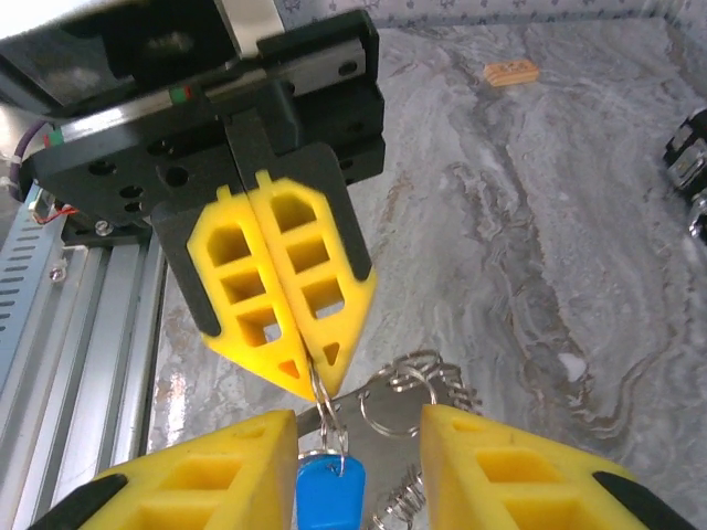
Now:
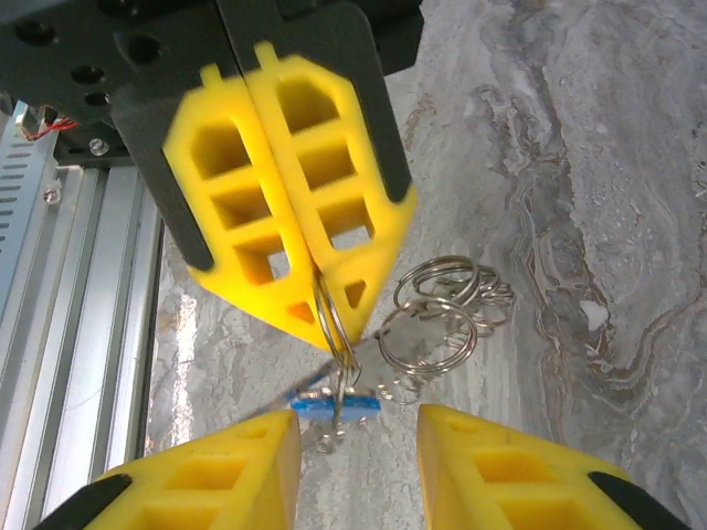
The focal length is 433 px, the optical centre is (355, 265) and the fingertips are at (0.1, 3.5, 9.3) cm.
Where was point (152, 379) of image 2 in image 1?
[149, 447]
